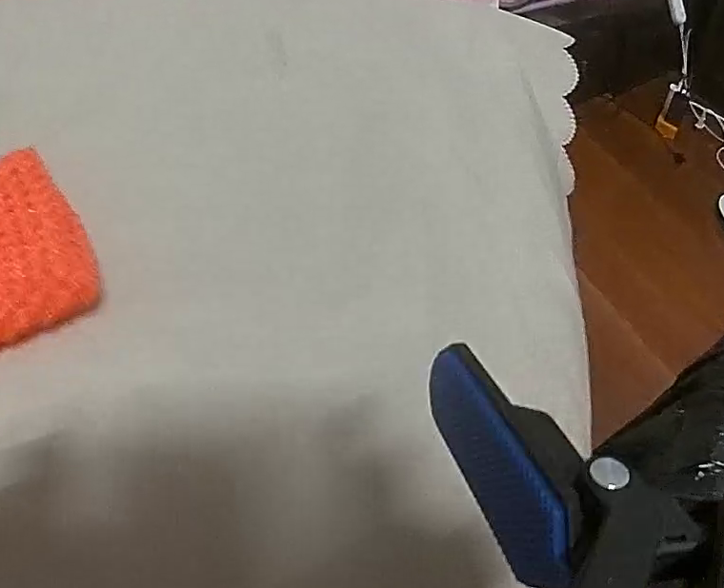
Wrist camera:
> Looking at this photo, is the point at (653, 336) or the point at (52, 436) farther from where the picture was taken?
point at (653, 336)
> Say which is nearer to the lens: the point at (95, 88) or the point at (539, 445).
point at (539, 445)
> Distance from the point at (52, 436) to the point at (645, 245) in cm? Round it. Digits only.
101
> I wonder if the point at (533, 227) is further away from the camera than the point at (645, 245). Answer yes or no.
no
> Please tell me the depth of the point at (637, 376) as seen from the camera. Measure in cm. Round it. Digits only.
80
